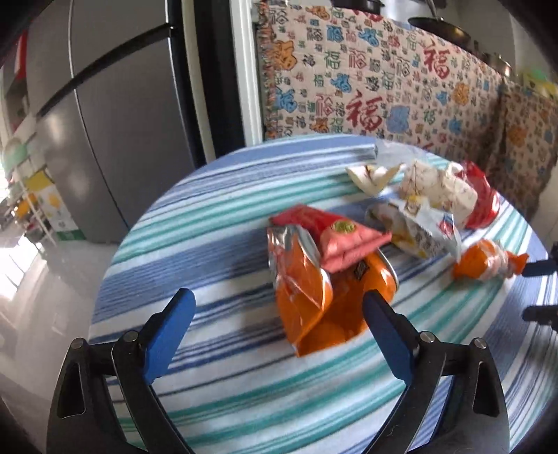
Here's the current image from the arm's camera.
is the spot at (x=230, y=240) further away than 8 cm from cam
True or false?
True.
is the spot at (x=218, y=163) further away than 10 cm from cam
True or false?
True.
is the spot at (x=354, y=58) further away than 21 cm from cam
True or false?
True.
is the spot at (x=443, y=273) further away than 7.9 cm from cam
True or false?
True.
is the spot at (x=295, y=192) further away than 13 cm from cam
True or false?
True.
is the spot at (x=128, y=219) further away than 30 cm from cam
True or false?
True.
